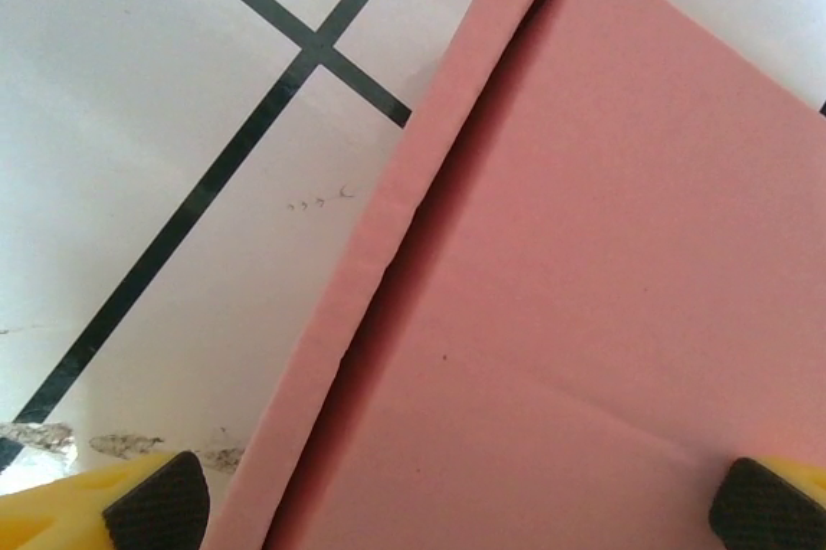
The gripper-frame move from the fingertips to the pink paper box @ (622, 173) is 23 millimetres to the right, 48 millimetres up and 15 millimetres forward.
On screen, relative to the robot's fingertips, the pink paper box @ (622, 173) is higher.
